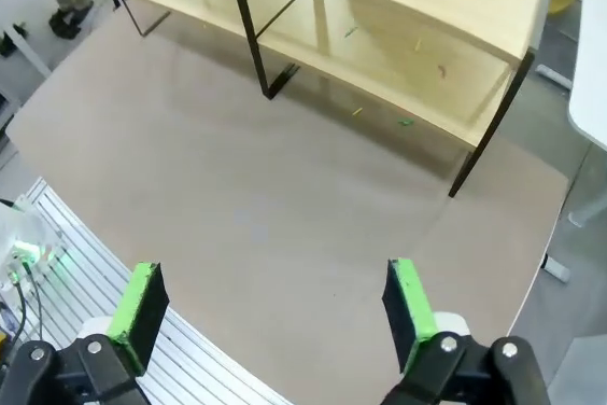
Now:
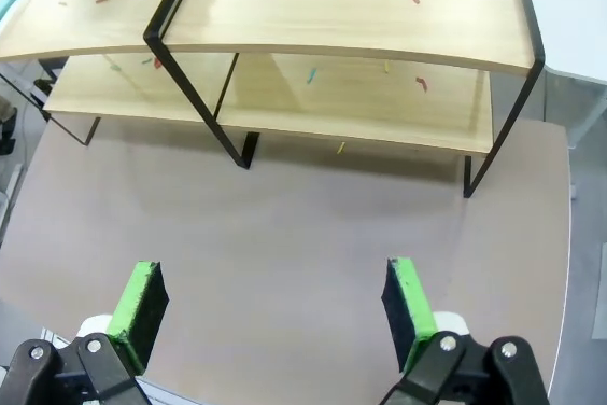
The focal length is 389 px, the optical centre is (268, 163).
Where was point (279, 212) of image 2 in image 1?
[280, 143]
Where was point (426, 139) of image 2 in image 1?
[425, 114]
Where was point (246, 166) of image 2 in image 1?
[270, 97]
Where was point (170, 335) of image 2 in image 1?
[143, 212]
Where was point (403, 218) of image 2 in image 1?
[385, 189]
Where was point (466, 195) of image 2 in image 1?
[451, 194]
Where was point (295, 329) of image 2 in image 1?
[251, 245]
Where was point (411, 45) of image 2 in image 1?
[425, 9]
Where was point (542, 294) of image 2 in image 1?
[486, 315]
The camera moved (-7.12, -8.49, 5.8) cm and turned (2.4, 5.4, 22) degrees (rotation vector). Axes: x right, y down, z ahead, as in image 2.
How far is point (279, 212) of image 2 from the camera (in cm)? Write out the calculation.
In image 1: (280, 143)
Lens distortion: small
Corrected for the turn = (280, 143) rotated by (-2.4, -5.4, -22) degrees = (239, 163)
Parallax in y = 163 - 212 = -49 px
Pixels from centre = 163 - 163 = 0 px
Depth = (focal length × move down - pixels from centre × move ahead) / parallax = (389 × (-8.49) - 0 × 5.8) / (-49) = (-3302.61 - 0) / (-49) = -3302.61 / (-49) = 67.4 cm
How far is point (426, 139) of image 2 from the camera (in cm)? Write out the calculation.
In image 1: (425, 114)
Lens distortion: too large to triangulate
Estimated depth ≈ 48.2 cm
